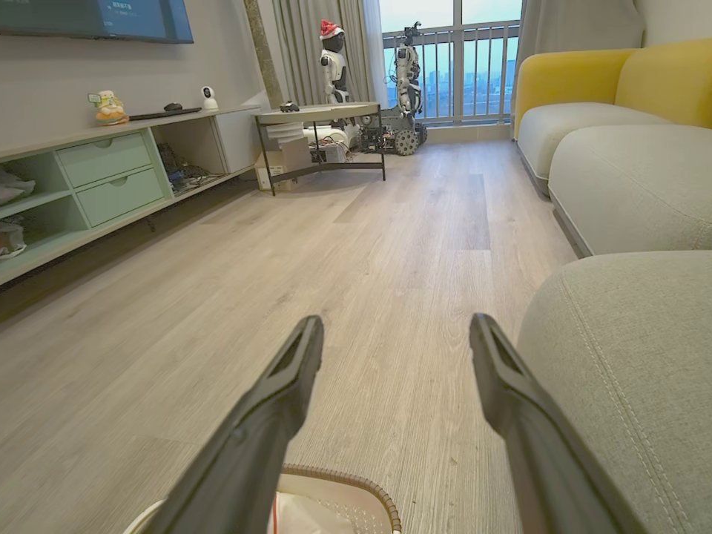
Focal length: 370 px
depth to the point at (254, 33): 2.71 metres.
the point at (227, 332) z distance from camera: 1.09 metres.
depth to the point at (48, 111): 1.73 metres.
